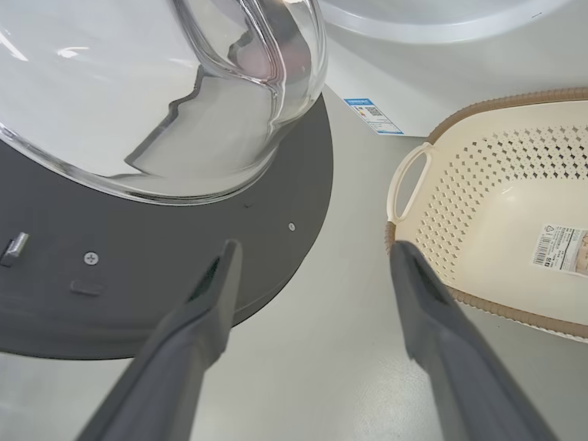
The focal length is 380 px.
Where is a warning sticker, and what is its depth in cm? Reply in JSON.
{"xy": [576, 251], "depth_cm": 41.1}
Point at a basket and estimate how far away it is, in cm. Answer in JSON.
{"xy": [572, 218], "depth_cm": 43.1}
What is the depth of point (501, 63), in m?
0.386
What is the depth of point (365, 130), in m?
0.795
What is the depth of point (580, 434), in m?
0.338
